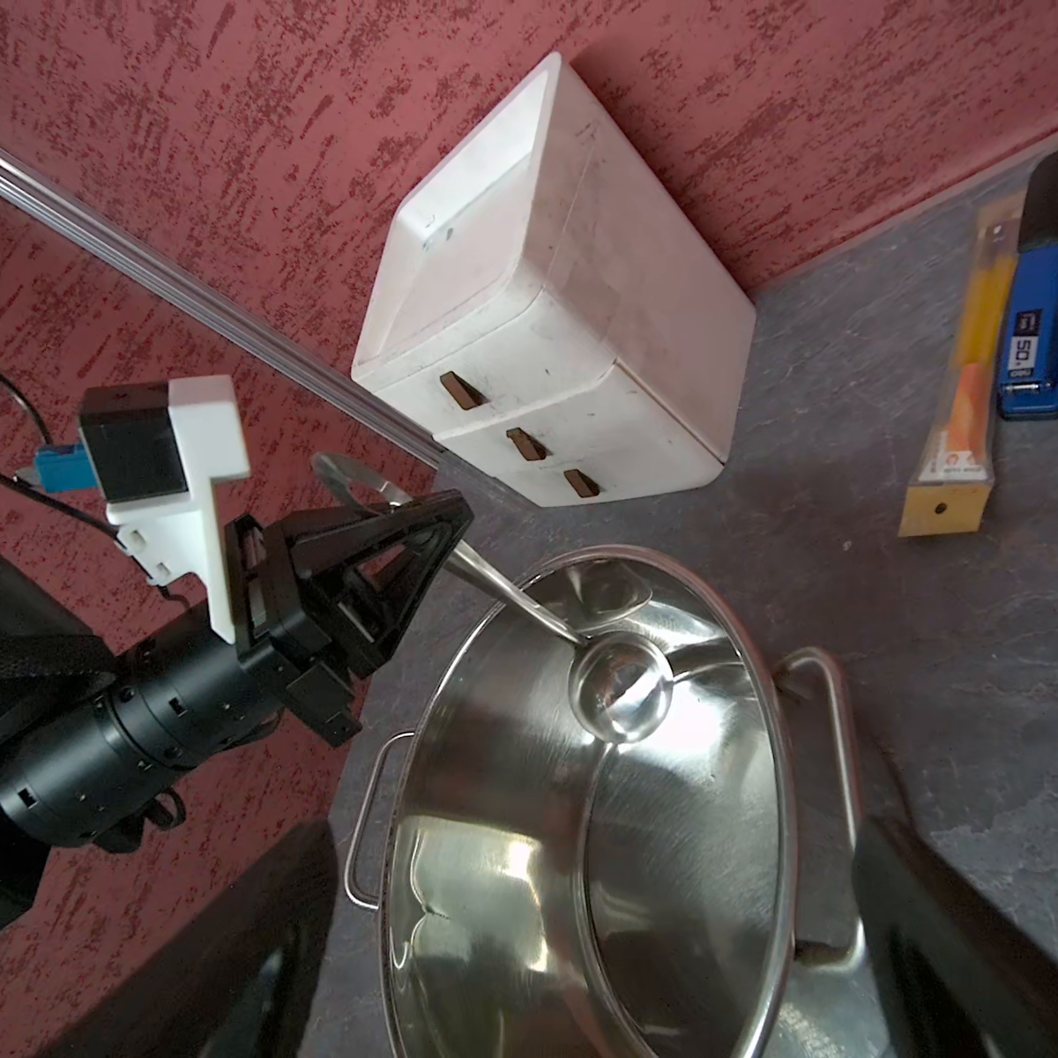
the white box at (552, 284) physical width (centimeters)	38
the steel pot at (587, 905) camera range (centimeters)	43
